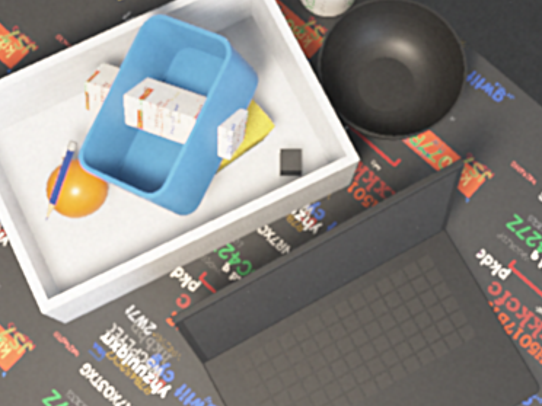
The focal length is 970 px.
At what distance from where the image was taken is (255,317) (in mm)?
1070

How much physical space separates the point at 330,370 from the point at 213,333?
0.547 feet

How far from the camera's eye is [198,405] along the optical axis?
1129mm

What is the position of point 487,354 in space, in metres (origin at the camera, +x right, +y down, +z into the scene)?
(0.254, 0.178, 1.133)

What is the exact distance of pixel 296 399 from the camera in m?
1.119

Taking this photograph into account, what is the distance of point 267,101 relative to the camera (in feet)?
3.953

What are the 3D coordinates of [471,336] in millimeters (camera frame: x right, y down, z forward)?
(236, 158, 1136)

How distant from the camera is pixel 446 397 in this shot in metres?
1.122

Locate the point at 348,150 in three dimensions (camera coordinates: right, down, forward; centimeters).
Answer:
(8.7, -5.8, 107.1)

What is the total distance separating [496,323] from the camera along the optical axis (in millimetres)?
1141

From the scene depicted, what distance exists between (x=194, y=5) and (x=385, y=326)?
437 mm

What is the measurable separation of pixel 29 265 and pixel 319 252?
31.5 cm

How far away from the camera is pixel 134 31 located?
43.62 inches

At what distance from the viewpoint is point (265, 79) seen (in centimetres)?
121.1

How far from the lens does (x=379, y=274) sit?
3.778 ft
